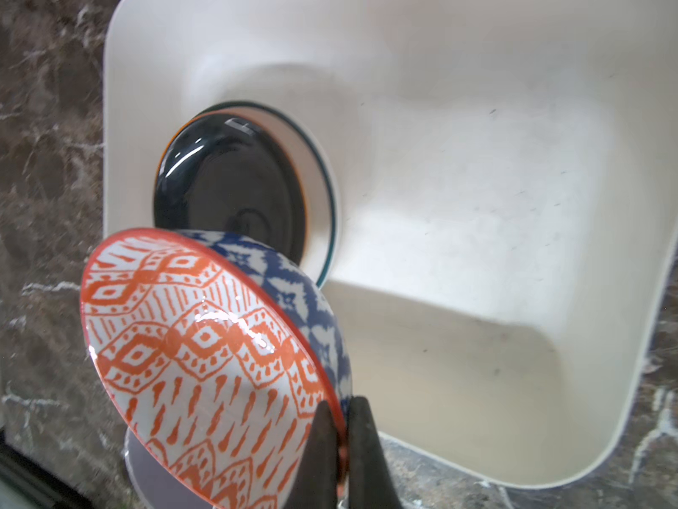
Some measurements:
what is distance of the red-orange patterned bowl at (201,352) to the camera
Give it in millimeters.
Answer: 147
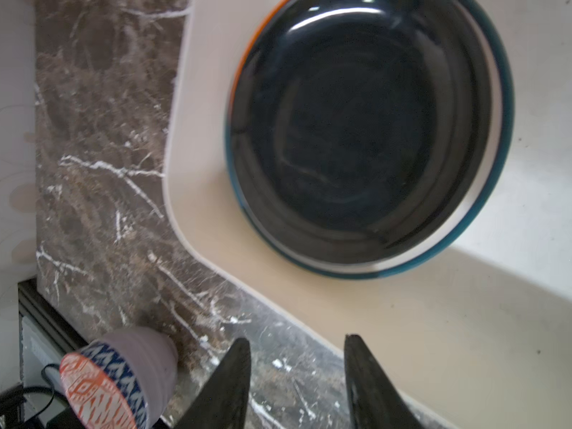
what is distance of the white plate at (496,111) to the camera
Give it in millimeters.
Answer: 114
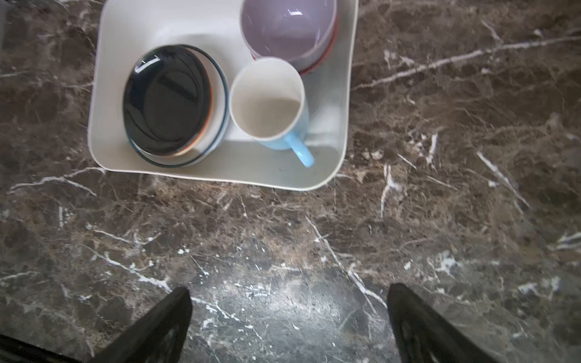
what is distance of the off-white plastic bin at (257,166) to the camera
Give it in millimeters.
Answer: 320
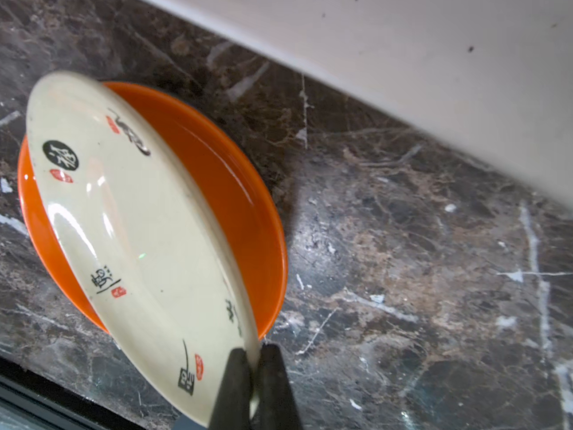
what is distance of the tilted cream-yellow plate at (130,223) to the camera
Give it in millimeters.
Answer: 134
